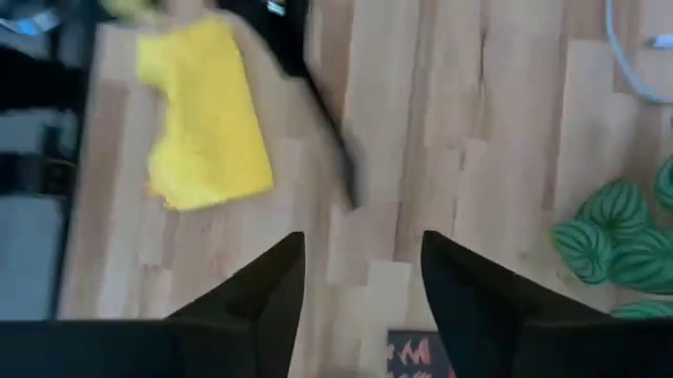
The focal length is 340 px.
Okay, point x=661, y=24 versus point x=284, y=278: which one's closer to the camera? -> Point x=284, y=278 is in front.
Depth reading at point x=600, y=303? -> 33.0 cm from the camera.
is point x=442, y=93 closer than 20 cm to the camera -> No.
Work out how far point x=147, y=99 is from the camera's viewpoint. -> Estimated at 41.7 cm.
